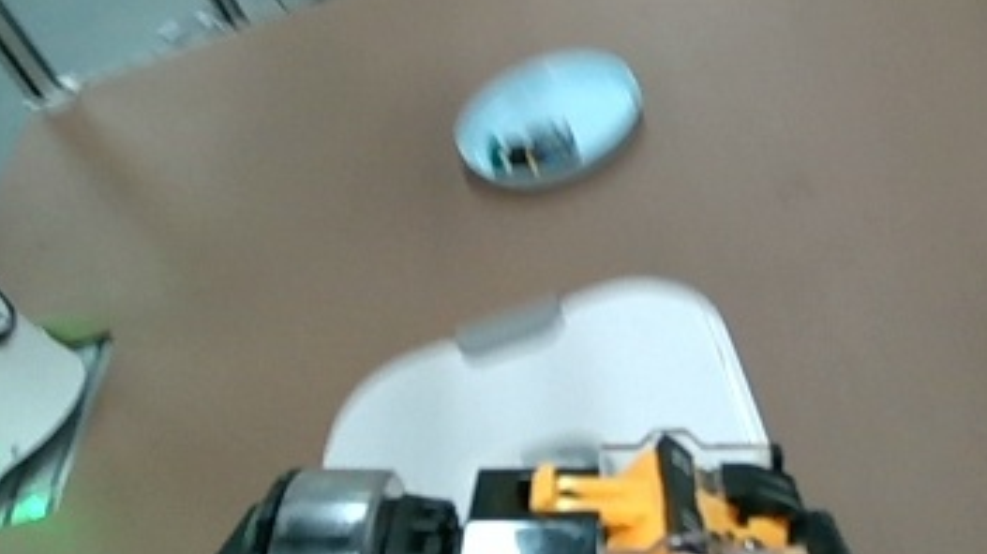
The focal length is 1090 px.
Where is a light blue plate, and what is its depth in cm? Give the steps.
Position in the image: (549, 116)
Edges: (465, 163), (633, 79)
Size in pixels = √((633 - 465)² + (163 - 79)²) = 188 px
True size ≈ 18.3 cm
Distance = focal length × true size / size in pixels = 1090 × 18.3 / 188 = 106.1 cm
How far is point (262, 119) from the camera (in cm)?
125.3
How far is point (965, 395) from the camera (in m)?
0.697
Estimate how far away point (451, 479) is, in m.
0.733
